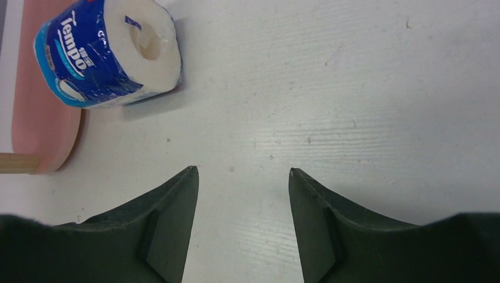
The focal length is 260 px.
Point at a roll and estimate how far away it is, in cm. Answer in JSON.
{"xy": [107, 47], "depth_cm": 22.0}
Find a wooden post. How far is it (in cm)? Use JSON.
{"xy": [16, 163], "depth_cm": 35.1}
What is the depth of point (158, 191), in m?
0.103
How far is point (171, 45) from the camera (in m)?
0.287
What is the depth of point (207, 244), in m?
0.258
